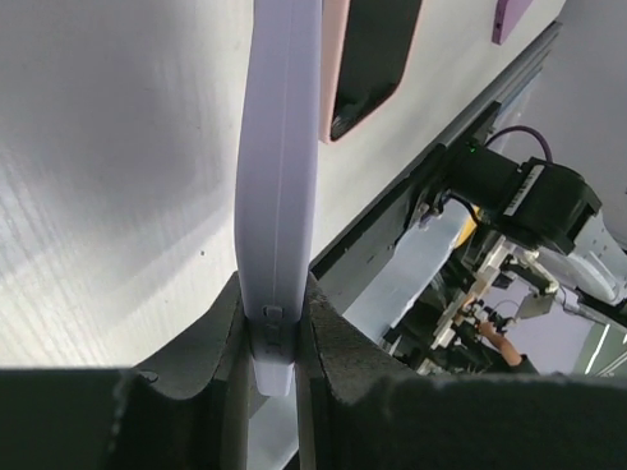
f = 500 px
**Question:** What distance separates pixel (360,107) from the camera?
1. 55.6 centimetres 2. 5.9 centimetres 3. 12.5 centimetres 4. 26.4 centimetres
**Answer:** 4. 26.4 centimetres

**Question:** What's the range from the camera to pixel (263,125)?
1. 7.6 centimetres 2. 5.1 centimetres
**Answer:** 1. 7.6 centimetres

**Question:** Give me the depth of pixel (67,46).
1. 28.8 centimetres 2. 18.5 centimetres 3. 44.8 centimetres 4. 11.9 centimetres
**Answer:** 4. 11.9 centimetres

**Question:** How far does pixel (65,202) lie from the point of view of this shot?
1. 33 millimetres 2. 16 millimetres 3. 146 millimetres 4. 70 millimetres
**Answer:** 3. 146 millimetres

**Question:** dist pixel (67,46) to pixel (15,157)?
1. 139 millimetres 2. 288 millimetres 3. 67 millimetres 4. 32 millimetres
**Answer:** 4. 32 millimetres

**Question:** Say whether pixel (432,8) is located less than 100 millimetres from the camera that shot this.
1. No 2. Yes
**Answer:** 1. No

